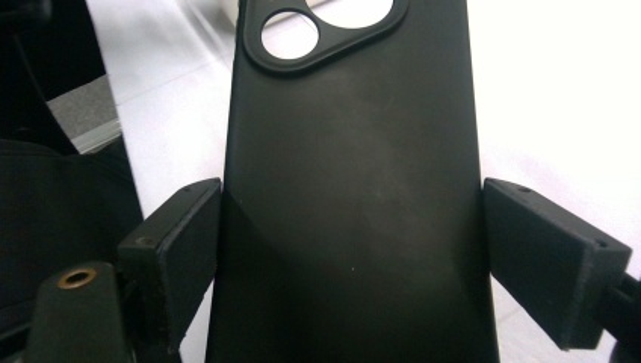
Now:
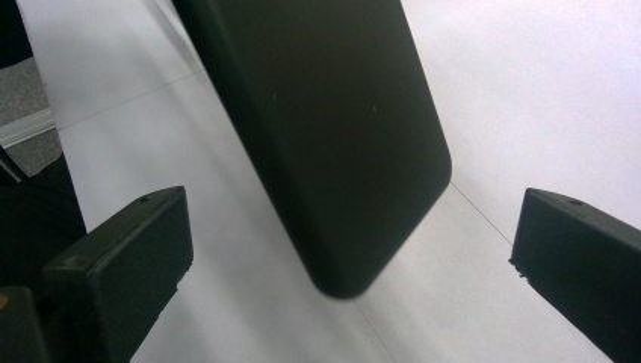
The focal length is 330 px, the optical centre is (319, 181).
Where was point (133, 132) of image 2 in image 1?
[171, 103]
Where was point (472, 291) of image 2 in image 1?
hidden
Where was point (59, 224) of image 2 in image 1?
[115, 172]
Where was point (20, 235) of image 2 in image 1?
[89, 176]
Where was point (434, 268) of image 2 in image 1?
hidden
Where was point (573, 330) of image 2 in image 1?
hidden
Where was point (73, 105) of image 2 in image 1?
[128, 86]
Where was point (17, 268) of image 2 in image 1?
[86, 195]
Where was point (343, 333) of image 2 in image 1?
hidden
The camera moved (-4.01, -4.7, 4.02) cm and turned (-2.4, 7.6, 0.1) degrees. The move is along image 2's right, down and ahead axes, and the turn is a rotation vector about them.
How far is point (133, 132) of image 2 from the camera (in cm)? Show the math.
Same point in image 1: (171, 103)
Lens distortion: small
Corrected for the turn = (171, 103) rotated by (2.4, -7.6, -0.1) degrees = (112, 82)
Shift in y = 82 - 132 = -50 px
Pixels from centre = 82 - 181 = -99 px
Depth = (focal length * move down - pixels from centre * move ahead) / shift = (330 * (-4.7) - (-99) * 4.02) / (-50) = (-1551 - (-397.98)) / (-50) = -1153.02 / (-50) = 23.1 cm
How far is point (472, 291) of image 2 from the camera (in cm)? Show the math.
Same point in image 1: hidden, so can't triangulate
Estimated depth ~ 17.3 cm
